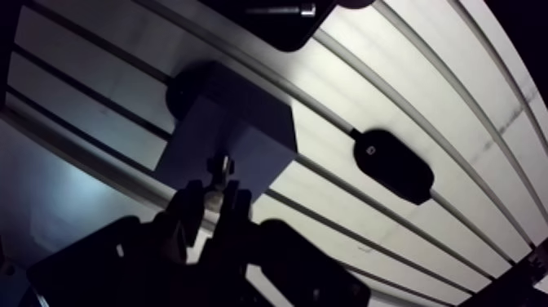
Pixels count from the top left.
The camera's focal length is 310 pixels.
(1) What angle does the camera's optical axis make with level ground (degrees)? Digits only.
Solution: 56
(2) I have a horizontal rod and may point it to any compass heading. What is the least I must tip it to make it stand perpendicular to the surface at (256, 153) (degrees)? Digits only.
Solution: 88
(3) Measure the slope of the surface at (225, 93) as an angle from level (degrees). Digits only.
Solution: 90
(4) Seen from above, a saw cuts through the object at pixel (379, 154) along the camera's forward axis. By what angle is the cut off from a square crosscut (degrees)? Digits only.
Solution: 28
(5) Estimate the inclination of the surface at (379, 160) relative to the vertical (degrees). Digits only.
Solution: 67
